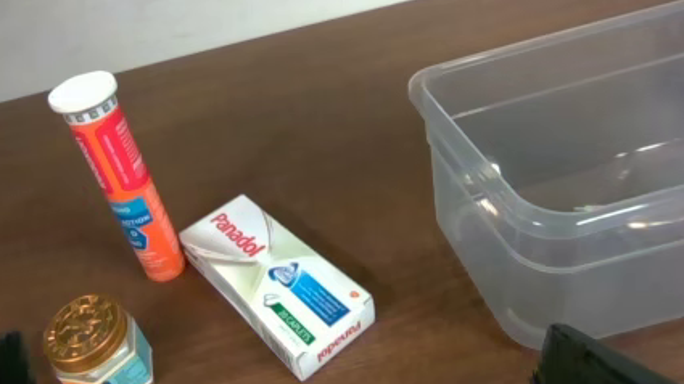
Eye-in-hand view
(1) I'm curious how wide the small white box at x=304, y=306 is.
Solution: 5.1 cm
(2) Q: distance between the slim orange tube at x=82, y=98 and the small white box at x=304, y=306?
Solution: 15.1 cm
